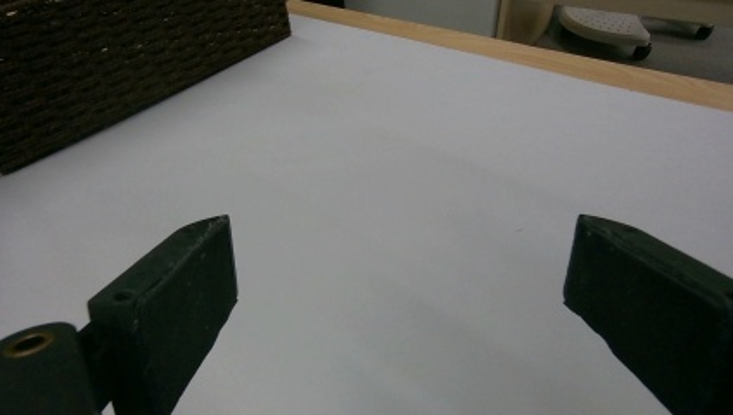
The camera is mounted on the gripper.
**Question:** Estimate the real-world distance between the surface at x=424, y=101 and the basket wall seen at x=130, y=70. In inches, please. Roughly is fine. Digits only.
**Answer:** 12

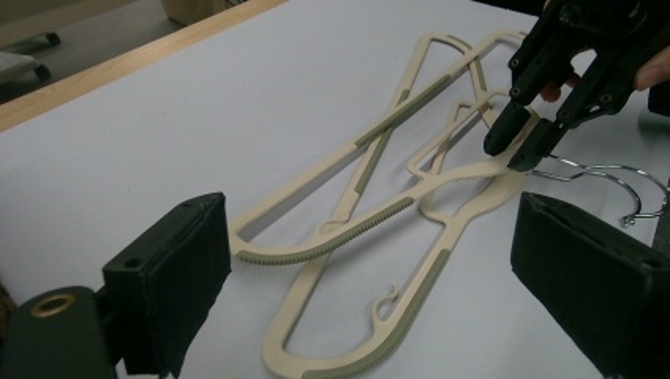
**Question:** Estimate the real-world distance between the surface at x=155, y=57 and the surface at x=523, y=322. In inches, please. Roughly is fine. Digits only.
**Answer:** 20

